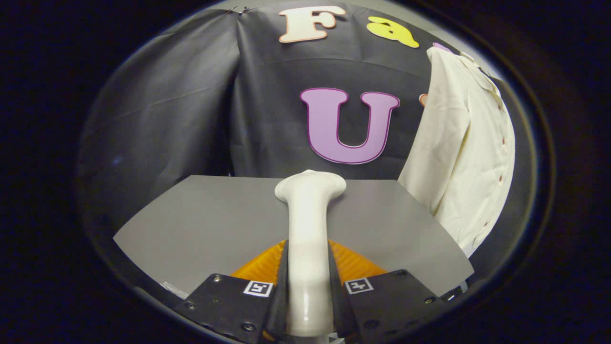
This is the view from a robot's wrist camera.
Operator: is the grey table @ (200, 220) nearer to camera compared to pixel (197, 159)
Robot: Yes
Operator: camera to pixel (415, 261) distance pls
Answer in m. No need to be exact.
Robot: 0.12 m
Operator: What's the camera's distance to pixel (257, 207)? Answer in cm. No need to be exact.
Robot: 24 cm
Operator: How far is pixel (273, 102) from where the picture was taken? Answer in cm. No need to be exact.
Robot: 45 cm
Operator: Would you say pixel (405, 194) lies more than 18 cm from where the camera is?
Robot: Yes
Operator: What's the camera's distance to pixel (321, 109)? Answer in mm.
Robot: 456 mm
